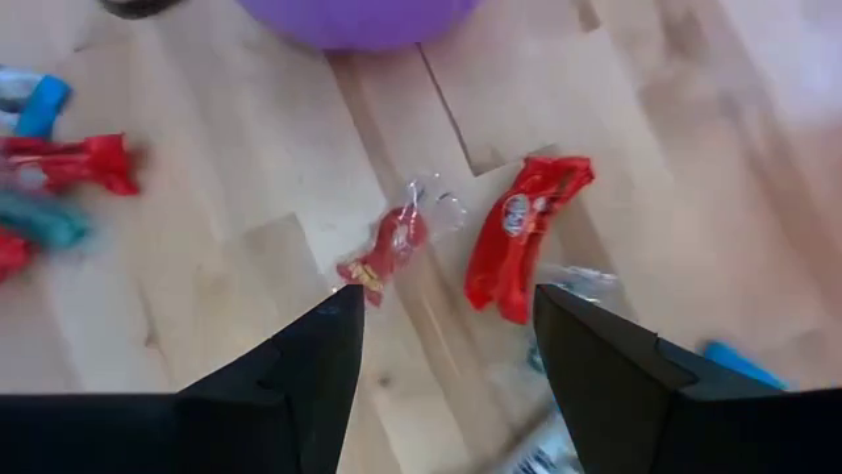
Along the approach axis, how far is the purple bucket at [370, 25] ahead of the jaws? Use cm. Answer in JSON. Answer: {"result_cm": 9}
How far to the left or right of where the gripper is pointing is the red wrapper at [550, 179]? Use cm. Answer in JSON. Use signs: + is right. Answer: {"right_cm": 5}
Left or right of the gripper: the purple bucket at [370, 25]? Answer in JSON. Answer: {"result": "left"}
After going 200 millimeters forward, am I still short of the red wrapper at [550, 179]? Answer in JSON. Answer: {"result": false}
